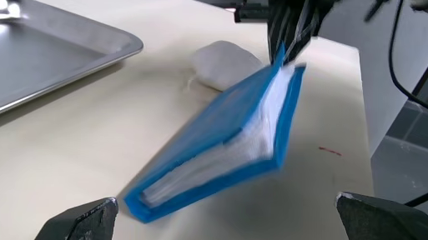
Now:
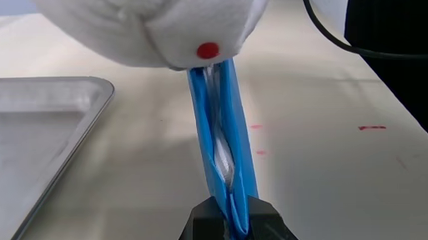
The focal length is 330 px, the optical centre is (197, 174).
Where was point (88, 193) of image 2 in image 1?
[83, 107]
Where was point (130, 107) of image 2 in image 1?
[150, 68]
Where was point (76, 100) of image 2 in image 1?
[112, 47]
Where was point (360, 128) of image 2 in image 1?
[320, 147]
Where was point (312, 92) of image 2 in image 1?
[302, 111]
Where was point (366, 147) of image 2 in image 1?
[314, 160]
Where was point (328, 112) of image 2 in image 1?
[303, 128]
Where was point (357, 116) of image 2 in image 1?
[325, 139]
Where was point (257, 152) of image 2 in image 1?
hidden
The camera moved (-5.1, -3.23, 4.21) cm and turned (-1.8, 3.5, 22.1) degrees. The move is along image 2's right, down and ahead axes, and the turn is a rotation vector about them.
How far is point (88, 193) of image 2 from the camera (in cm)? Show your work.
Same point in image 1: (83, 107)
Lens distortion: small
With the camera's turn undone = (83, 107) rotated by (1.8, -3.5, -22.1) degrees = (40, 148)
Shift in x = 40 - 88 = -48 px
Pixels from centre = 40 - 197 = -157 px
Depth = (focal length * move right - pixels from centre * move ahead) / shift = (330 * (-5.1) - (-157) * 4.21) / (-48) = (-1683 - (-660.97)) / (-48) = -1022.03 / (-48) = 21.3 cm
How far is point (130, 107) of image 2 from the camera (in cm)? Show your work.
Same point in image 1: (150, 68)
Lens distortion: small
With the camera's turn undone = (150, 68) rotated by (1.8, -3.5, -22.1) degrees = (90, 85)
Shift in x = 90 - 130 = -40 px
Pixels from centre = 90 - 197 = -107 px
Depth = (focal length * move right - pixels from centre * move ahead) / shift = (330 * (-5.1) - (-107) * 4.21) / (-40) = (-1683 - (-450.47)) / (-40) = -1232.53 / (-40) = 30.8 cm
